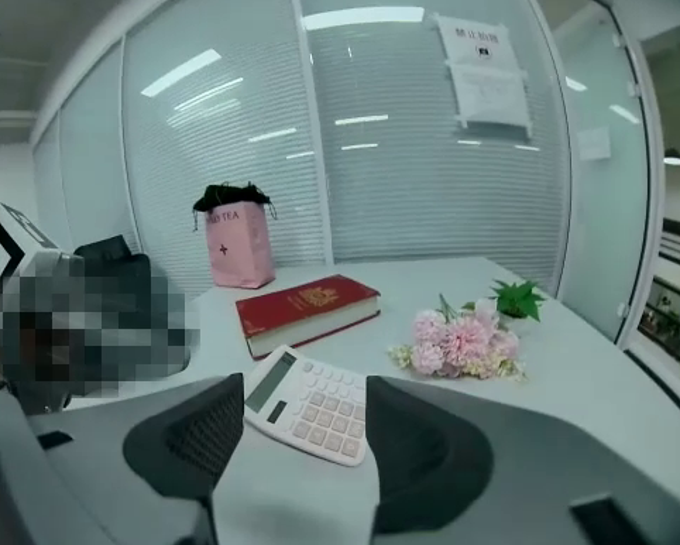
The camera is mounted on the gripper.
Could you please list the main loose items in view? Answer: Pink bag, red book, calculator, pink flowers, small green plant
Please tell me the depth of the calculator near <312, 408> as seen from the camera. Report lengths in inches. Reply in plain English. Answer: I'd estimate 8.7 inches.
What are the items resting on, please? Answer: A white table
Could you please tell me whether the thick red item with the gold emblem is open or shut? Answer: It is shut and lying flat.
